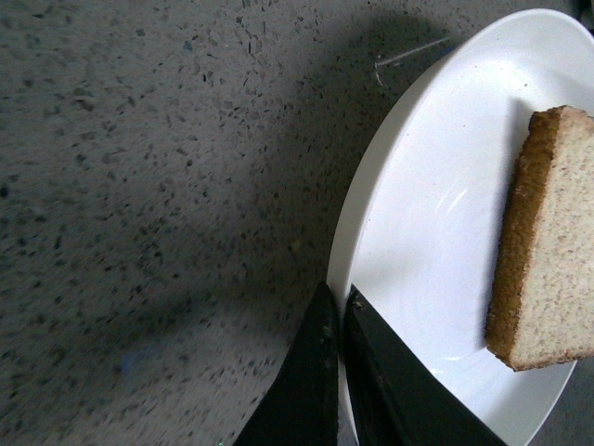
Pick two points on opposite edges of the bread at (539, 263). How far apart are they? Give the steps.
Physical size ≈ 10.9 cm
Endpoints: (539, 112), (539, 366)
Size in pixels = 366 - 112 = 254 px
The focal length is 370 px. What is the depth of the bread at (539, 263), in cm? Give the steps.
Depth = focal length · physical size / size in pixels = 370 · 10.9 / 254 = 15.9 cm
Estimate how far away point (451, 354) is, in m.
0.155
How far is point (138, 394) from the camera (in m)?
0.105
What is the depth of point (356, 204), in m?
0.090
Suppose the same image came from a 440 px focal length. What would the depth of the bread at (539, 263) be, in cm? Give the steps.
Depth = focal length · physical size / size in pixels = 440 · 10.9 / 254 = 18.9 cm
